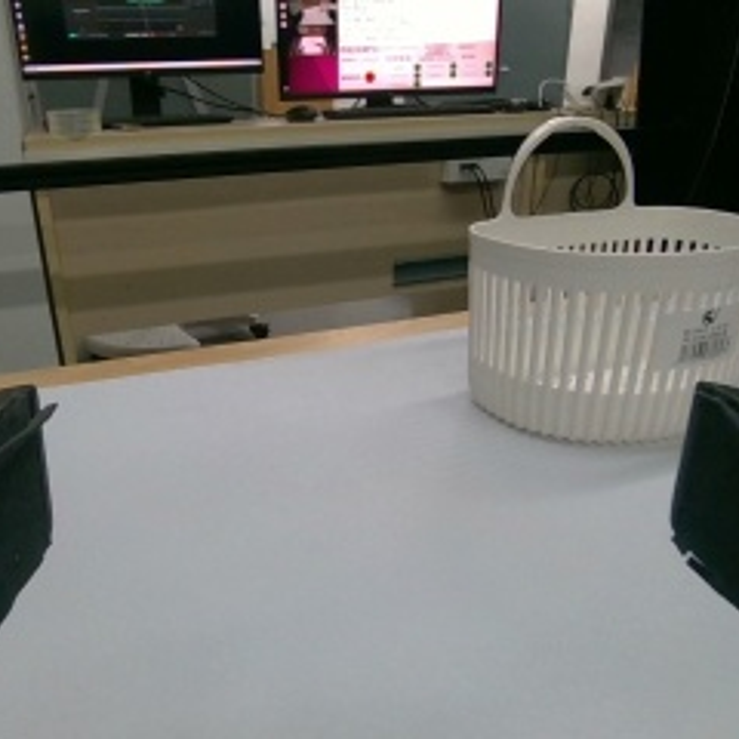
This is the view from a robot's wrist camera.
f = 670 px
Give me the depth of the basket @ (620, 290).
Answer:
30.8 cm
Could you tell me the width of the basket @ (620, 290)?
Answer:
15.6 cm
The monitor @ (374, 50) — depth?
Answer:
173.7 cm
